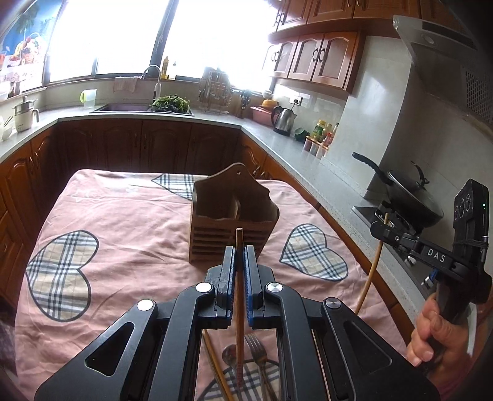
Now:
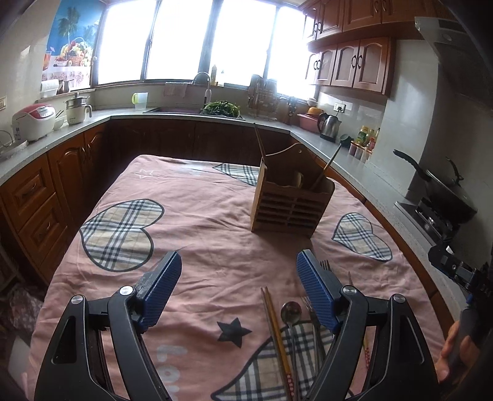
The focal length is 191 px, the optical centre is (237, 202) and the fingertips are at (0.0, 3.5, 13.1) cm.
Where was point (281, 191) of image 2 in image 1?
[215, 224]
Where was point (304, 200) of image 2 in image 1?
[243, 231]
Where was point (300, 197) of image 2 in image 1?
[239, 228]
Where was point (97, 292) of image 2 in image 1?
[53, 344]
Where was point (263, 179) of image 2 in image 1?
[193, 213]
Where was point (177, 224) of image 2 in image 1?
[111, 261]
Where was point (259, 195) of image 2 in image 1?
[191, 229]
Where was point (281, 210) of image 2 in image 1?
[218, 242]
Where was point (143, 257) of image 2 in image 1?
[83, 304]
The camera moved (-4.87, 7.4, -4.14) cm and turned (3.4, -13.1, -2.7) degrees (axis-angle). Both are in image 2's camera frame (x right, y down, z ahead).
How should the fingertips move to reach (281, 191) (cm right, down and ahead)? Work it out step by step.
Same point in image 1: (215, 224)
Lens distortion: small
With the camera's turn undone = (215, 224) rotated by (-3.4, 13.1, 2.7) degrees = (258, 236)
Disparity in y = 236 − 191 = 45 px
Pixels from centre = 236 − 202 = 34 px
Depth = (focal length × move down − pixels from centre × move ahead) / disparity = (191 × 7.4 − 34 × (-4.14)) / 45 = (1413.4 − (-140.76)) / 45 = 1554.16 / 45 = 34.5 cm
Right of the camera ≈ 8.2 cm
Down from the camera ≈ -2.1 cm
From the fingertips = (right, down, depth) − fingertips = (8.2, -2.1, 34.5) − (0.0, 3.5, 13.1) = (8.2, -5.6, 21.4) cm
Between the fingers? no
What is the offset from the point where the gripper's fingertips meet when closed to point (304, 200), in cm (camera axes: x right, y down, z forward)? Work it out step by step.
Same point in image 1: (243, 231)
Lens distortion: small
With the camera's turn undone = (243, 231) rotated by (-3.4, 13.1, 2.7) degrees = (286, 245)
Disparity in y = 245 − 200 = 45 px
Pixels from centre = 245 − 202 = 43 px
Depth = (focal length × move down − pixels from centre × move ahead) / disparity = (191 × 7.4 − 43 × (-4.14)) / 45 = (1413.4 − (-178.02)) / 45 = 1591.42 / 45 = 35.4 cm
Right of the camera ≈ 13.0 cm
Down from the camera ≈ -0.4 cm
From the fingertips = (right, down, depth) − fingertips = (13.0, -0.4, 35.4) − (0.0, 3.5, 13.1) = (13.0, -3.9, 22.3) cm
Between the fingers? no
